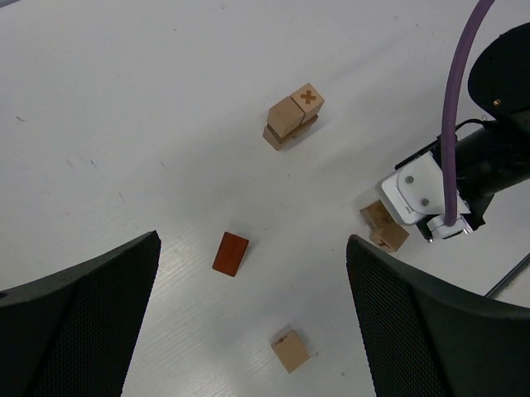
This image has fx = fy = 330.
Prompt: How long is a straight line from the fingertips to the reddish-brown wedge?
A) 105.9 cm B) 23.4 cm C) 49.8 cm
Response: B) 23.4 cm

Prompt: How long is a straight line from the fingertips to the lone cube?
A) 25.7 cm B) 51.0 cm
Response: A) 25.7 cm

